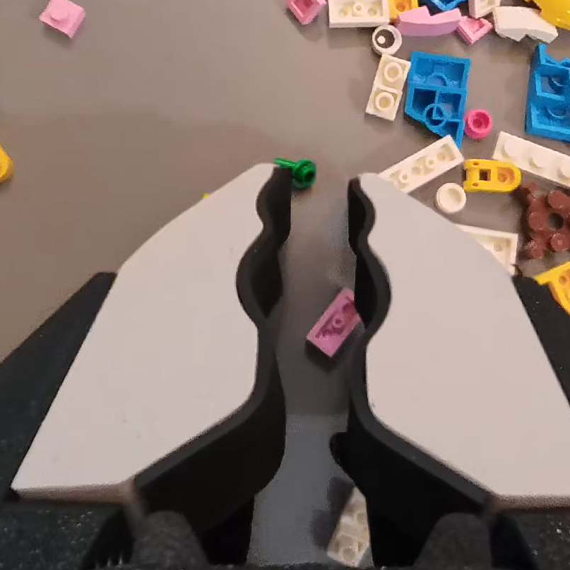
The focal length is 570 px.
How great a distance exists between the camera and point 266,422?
7.7cm

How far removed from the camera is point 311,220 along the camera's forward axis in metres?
0.15

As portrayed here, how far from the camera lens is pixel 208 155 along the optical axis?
0.15m

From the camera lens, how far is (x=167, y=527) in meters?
0.06

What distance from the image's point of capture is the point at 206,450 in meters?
0.07

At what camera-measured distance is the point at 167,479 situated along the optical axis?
2.67 inches

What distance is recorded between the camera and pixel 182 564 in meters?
0.06

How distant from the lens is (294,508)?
148 mm

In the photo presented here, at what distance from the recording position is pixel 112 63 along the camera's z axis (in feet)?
0.48
